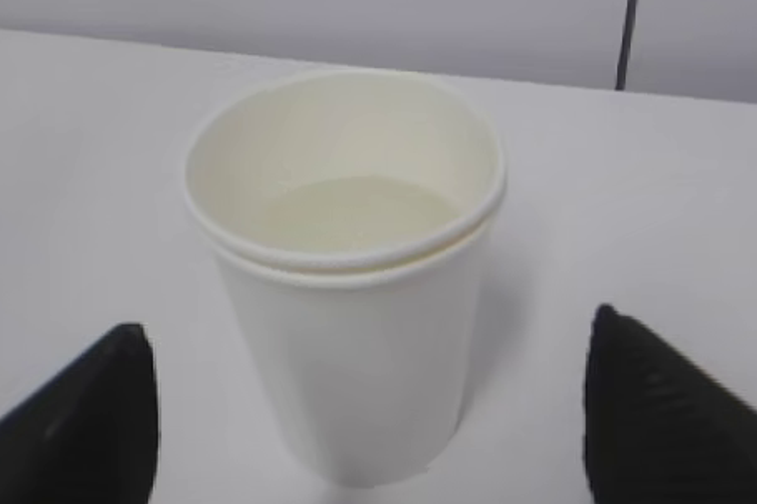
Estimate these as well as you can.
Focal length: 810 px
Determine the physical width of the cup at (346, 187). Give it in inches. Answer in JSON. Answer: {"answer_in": 2.4}
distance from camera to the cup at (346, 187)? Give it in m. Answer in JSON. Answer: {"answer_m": 0.228}
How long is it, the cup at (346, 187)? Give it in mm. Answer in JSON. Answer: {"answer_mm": 104}
